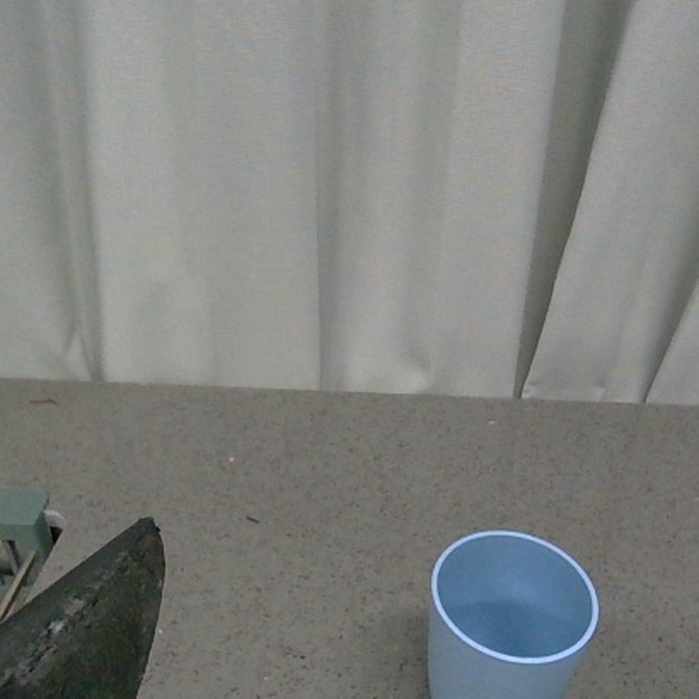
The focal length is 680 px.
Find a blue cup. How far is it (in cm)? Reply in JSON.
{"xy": [514, 618], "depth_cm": 37.4}
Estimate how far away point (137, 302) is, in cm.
61.5
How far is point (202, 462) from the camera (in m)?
0.56
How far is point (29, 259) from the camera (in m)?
0.60
